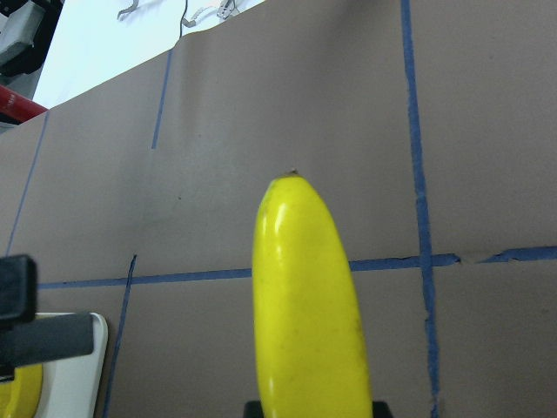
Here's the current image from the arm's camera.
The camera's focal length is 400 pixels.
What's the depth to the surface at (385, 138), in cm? 40.8 cm.
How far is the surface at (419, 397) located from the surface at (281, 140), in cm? 30.6 cm.
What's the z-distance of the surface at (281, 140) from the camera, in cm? 48.6 cm.
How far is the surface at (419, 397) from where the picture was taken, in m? 0.316 m.
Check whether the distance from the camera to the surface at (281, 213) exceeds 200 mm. No.
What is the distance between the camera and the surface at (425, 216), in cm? 36.0 cm.
